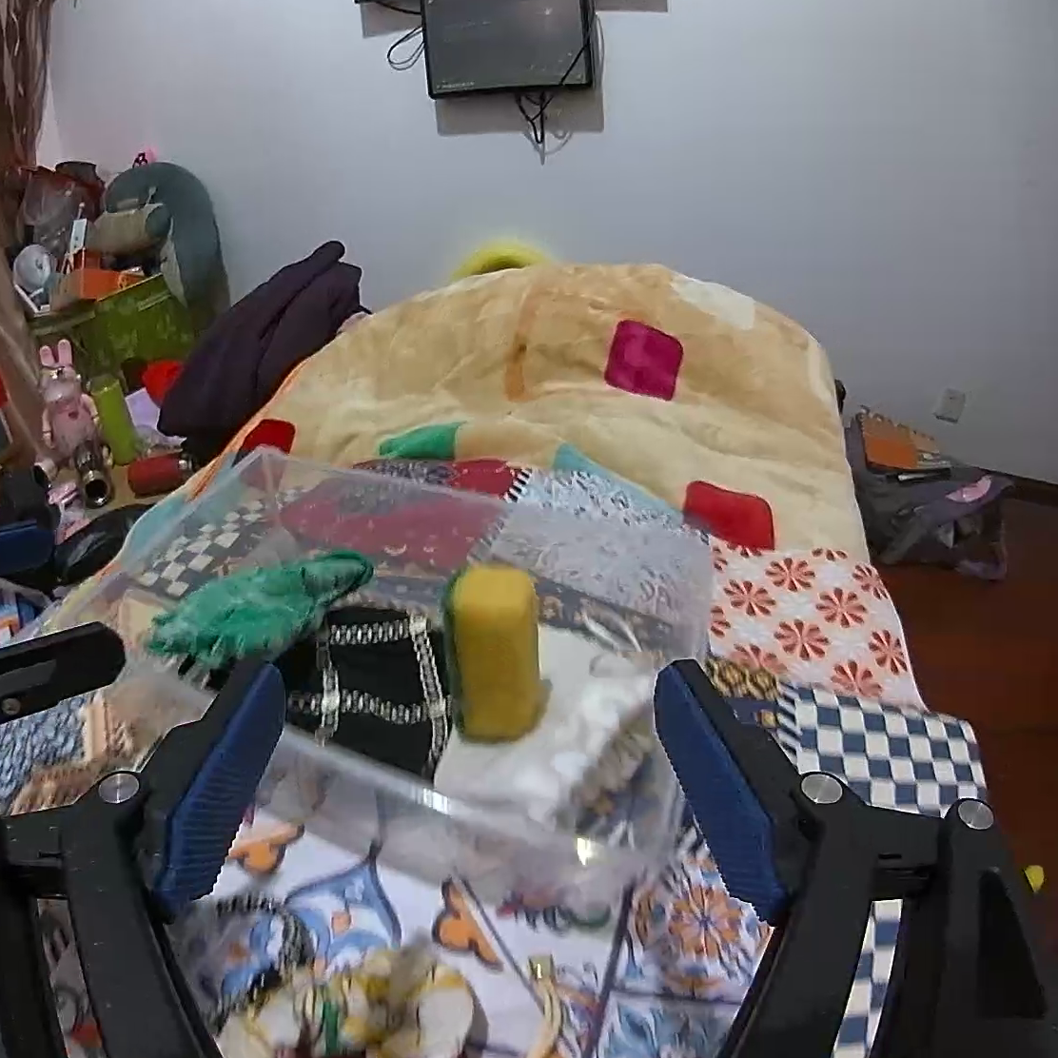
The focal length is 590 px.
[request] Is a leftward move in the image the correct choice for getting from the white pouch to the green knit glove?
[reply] Yes
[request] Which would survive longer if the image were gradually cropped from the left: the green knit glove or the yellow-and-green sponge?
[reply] The yellow-and-green sponge
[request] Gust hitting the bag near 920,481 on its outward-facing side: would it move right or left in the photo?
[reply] Left
